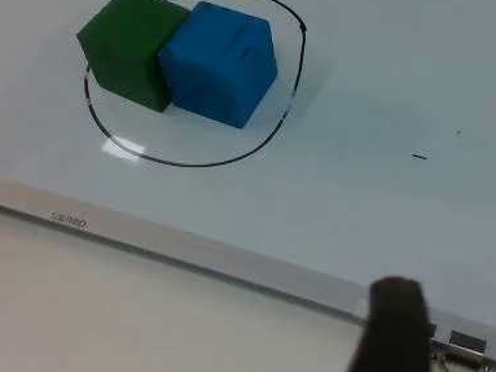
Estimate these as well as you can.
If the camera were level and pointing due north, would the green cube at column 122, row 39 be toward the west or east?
west
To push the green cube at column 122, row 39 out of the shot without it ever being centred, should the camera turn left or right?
right
